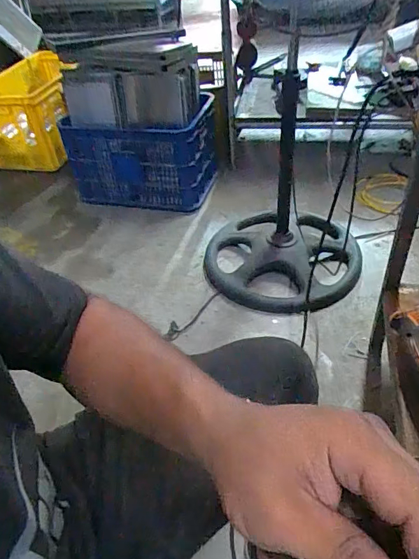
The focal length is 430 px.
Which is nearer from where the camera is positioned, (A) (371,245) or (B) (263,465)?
(B) (263,465)

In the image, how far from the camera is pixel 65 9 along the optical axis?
231.4 centimetres

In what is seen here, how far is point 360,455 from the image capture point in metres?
0.175

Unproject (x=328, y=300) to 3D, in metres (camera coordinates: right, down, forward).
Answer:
(0.339, 0.061, 1.229)

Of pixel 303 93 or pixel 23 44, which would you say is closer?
pixel 303 93

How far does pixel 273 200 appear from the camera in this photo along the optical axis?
1.594m

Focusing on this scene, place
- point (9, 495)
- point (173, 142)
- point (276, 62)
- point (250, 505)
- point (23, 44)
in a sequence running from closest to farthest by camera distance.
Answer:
point (250, 505) → point (9, 495) → point (173, 142) → point (276, 62) → point (23, 44)

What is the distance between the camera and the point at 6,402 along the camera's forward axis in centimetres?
28.1

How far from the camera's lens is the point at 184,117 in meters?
1.515

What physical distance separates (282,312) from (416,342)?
0.451m

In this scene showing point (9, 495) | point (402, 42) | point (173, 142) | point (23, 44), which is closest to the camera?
point (9, 495)

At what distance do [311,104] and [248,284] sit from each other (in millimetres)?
758

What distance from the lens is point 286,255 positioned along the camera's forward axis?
1.318m

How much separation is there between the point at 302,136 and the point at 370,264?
0.782m

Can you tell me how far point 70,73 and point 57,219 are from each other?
50.5 centimetres

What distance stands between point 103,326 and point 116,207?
136.9 cm

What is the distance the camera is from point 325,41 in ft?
7.024

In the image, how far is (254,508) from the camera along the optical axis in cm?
19.0

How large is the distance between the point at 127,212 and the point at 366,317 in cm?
92.4

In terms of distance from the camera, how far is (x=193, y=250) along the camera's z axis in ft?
4.636

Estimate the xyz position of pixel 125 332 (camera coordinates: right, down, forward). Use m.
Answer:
(-0.068, 0.043, 0.351)

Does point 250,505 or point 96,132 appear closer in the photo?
point 250,505

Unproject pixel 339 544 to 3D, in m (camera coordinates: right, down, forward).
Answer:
(0.052, 0.107, 0.175)
